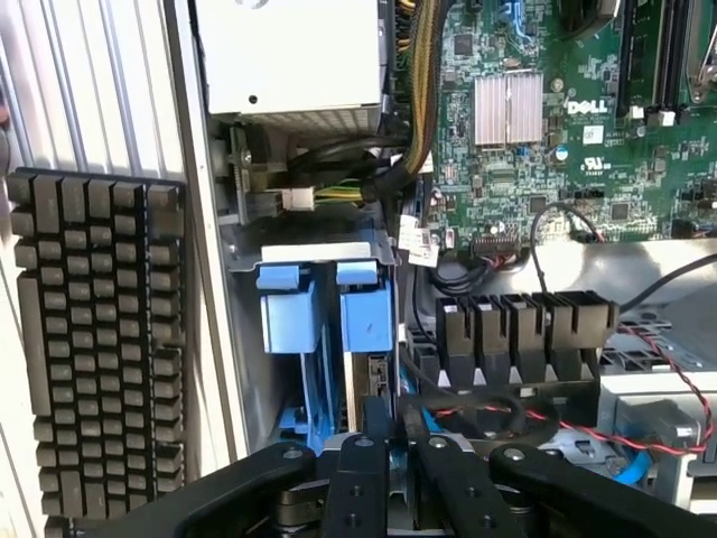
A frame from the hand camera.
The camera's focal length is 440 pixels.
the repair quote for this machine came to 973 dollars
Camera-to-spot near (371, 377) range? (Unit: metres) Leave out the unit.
0.20

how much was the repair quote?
the repair quote was 973 dollars.

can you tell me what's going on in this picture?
a black gripper is reaching into an open computer case with a green circuit board, cables and blue brackets, and there's a black keyboard lying on the left.

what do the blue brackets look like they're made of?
they look like they're made of plastic.

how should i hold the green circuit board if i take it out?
by the edges, gently

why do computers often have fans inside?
fans move air through the computer to keep its parts from overheating.

